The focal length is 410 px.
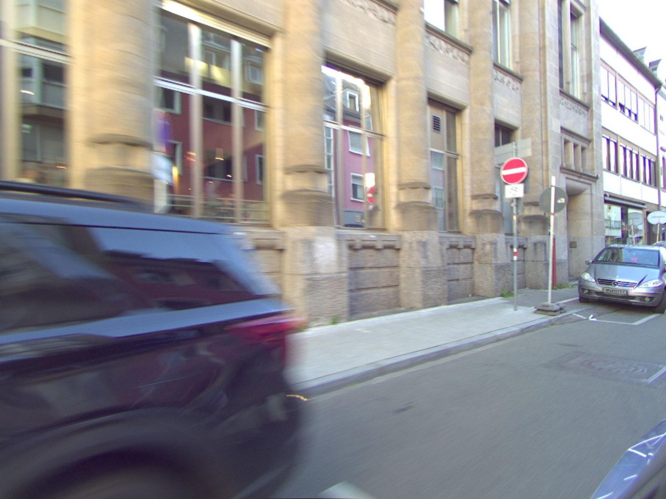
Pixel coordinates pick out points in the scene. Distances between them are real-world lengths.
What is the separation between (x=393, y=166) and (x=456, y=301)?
3610 mm

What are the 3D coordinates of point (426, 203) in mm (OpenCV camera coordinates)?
(2187, -1034, 9783)

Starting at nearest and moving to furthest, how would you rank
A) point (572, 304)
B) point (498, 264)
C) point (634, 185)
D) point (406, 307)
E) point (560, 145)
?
point (406, 307)
point (572, 304)
point (498, 264)
point (560, 145)
point (634, 185)

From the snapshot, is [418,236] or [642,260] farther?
[642,260]

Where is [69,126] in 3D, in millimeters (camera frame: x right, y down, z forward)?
(-3697, -1672, 5598)

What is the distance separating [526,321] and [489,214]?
435 cm

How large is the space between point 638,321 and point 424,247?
4.48m

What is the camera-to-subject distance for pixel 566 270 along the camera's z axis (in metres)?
15.1

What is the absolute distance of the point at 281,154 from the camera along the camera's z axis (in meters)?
7.79

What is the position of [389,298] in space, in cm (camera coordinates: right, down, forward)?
(129, 108, 958)

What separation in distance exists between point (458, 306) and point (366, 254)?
2.61 meters

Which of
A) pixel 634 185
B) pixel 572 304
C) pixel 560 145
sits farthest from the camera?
pixel 634 185

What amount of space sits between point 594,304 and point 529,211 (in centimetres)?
456

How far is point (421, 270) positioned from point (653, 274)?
572 cm

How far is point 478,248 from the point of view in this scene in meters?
12.2

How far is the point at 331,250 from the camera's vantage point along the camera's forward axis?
771 cm

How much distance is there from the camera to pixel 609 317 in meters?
9.44

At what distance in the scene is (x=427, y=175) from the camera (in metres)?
11.7

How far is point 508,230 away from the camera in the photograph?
1429 centimetres

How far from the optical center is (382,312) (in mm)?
8787

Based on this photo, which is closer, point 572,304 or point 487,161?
point 572,304

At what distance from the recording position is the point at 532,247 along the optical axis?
1435 centimetres

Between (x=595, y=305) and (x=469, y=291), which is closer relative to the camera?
(x=595, y=305)
